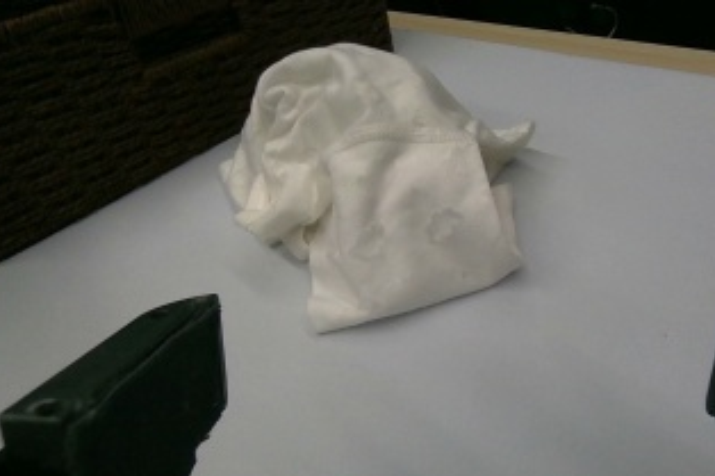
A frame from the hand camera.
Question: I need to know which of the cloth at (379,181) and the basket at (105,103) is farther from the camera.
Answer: the basket

